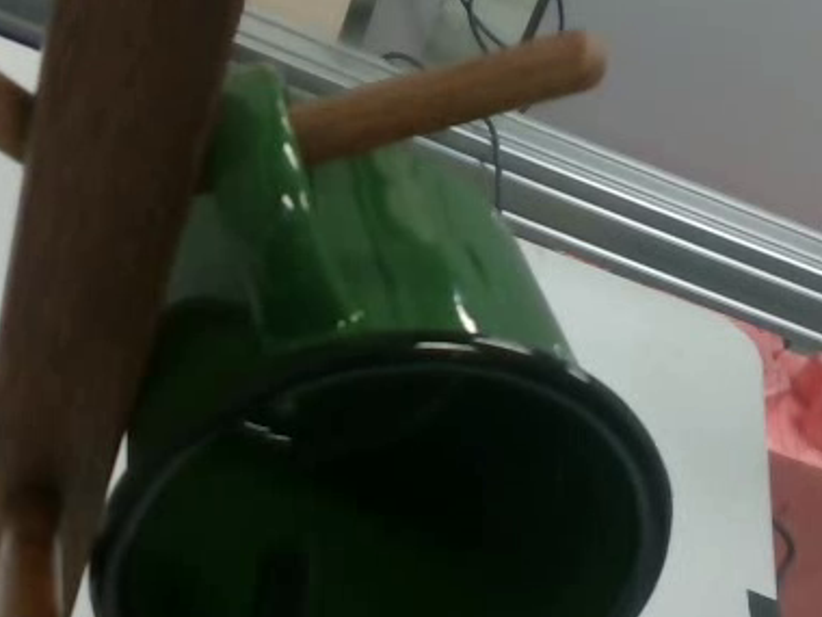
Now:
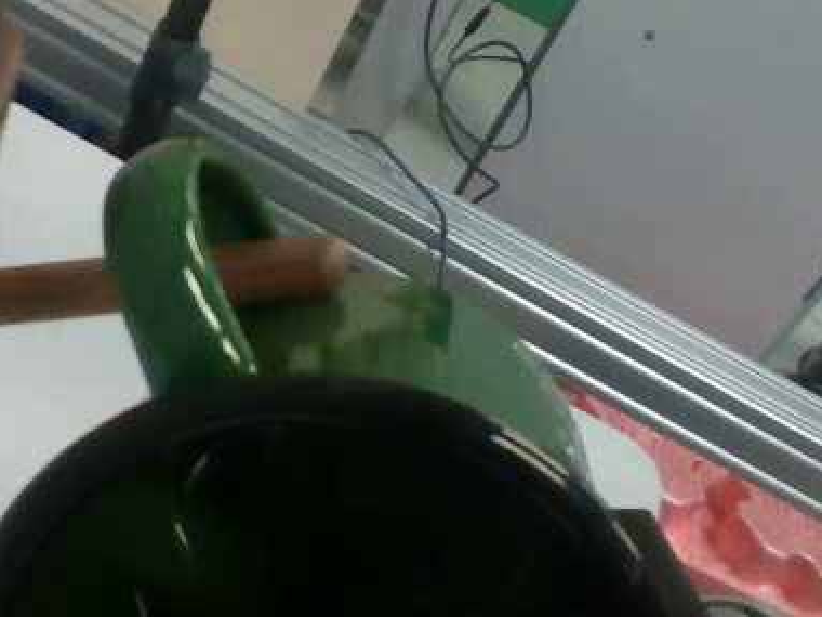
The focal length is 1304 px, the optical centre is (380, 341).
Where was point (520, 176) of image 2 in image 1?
hidden
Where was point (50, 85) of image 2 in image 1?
hidden
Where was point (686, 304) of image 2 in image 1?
[743, 191]
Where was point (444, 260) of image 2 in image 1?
[499, 173]
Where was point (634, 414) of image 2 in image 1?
[709, 303]
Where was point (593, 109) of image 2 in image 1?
[625, 3]
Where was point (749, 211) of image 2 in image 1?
[797, 85]
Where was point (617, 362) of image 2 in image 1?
[685, 252]
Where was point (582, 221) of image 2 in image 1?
[628, 121]
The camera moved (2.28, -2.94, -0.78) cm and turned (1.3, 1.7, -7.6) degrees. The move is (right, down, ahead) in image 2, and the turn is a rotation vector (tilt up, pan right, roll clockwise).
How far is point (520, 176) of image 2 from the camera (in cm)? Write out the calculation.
Same point in image 1: hidden, so can't triangulate
Depth ≈ 107.0 cm
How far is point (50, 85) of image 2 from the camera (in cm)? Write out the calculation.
Same point in image 1: hidden, so can't triangulate
Depth ≈ 89.0 cm
